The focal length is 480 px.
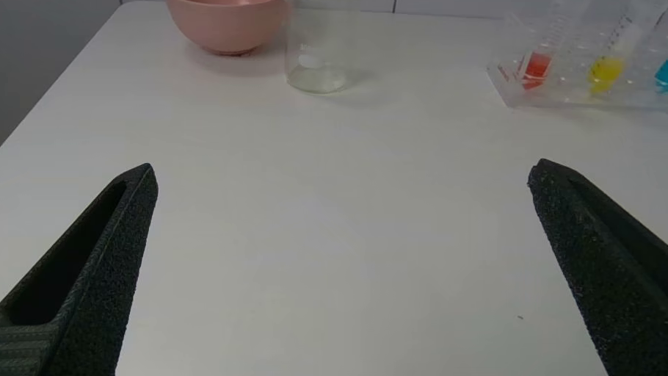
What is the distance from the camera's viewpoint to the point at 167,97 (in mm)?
485

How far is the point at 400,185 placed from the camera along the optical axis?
16.08 inches

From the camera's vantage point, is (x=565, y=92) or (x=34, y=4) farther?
(x=34, y=4)

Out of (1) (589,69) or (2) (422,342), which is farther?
(1) (589,69)

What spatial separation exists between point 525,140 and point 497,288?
0.639ft

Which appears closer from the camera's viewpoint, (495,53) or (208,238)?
(208,238)

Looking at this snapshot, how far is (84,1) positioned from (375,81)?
0.468 metres

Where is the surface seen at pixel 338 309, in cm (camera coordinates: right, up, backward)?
(0.3, -7.9, -30.9)

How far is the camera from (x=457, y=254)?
0.353 m

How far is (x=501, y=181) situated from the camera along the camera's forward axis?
422mm

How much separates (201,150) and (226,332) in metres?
0.190

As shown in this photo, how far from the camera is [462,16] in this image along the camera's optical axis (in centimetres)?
70.7

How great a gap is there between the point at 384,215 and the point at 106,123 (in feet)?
0.917

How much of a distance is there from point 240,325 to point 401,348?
0.331 ft

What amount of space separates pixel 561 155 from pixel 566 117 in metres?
0.071

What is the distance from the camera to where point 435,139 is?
18.25 inches

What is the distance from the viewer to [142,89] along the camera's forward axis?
49.5 cm

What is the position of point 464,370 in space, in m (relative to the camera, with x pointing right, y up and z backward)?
(0.077, -0.108, -0.284)

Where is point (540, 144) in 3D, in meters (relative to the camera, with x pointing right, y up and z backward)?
(0.199, 0.042, -0.468)

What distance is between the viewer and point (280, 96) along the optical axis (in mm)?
503

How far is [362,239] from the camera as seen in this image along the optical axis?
357 millimetres

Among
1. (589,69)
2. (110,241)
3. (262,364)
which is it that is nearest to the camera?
(110,241)

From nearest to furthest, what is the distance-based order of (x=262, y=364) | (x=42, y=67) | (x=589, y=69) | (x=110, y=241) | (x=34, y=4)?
1. (x=110, y=241)
2. (x=262, y=364)
3. (x=589, y=69)
4. (x=34, y=4)
5. (x=42, y=67)
